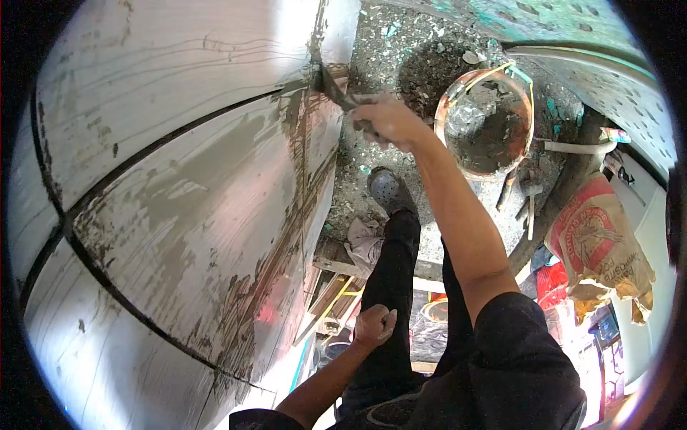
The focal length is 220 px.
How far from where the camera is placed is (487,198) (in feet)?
2.381

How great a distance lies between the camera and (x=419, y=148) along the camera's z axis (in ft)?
0.879

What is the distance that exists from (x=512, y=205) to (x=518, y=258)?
278mm

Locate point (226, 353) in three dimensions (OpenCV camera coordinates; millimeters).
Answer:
(-154, 177, 216)

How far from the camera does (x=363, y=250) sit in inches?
34.53

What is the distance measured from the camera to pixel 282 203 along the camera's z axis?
349 millimetres

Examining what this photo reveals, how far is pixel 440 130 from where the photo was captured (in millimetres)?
445

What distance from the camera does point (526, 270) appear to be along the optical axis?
72.3 centimetres

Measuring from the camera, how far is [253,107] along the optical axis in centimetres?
18.8

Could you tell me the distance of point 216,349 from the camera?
19.1 cm

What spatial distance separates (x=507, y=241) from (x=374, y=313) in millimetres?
784

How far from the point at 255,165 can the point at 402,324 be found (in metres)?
0.495

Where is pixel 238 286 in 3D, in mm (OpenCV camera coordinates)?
(-132, 85, 240)

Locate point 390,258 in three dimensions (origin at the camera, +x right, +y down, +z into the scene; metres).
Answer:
(0.139, 0.124, 0.652)

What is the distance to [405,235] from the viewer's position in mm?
696
